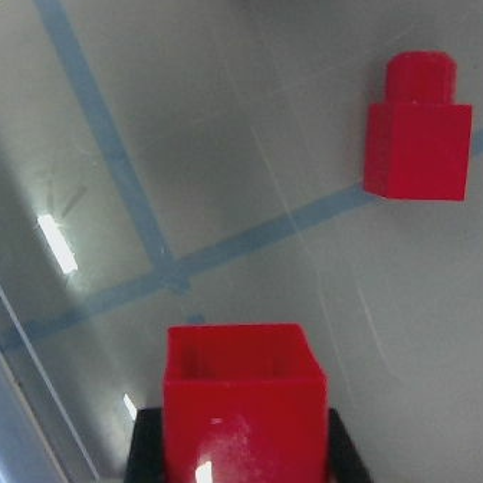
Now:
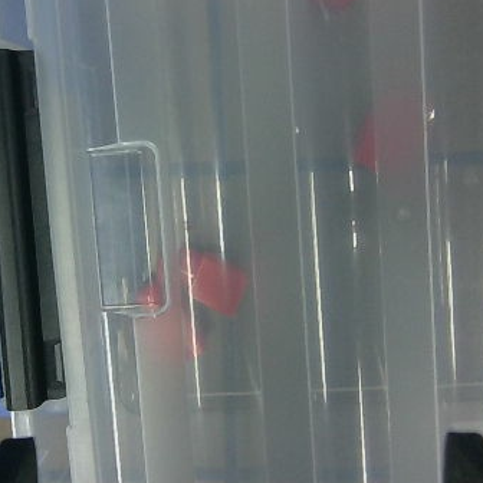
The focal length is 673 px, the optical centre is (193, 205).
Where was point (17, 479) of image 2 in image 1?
on the gripper
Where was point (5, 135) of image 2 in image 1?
out of view
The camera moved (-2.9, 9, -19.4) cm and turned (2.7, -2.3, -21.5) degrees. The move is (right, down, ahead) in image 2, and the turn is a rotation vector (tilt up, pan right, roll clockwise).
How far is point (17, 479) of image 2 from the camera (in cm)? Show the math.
In image 1: it moves with the camera, so can't triangulate
Depth ≈ 12.5 cm
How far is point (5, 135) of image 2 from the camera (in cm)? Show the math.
In image 1: out of view, so can't triangulate
Depth ≈ 31.4 cm
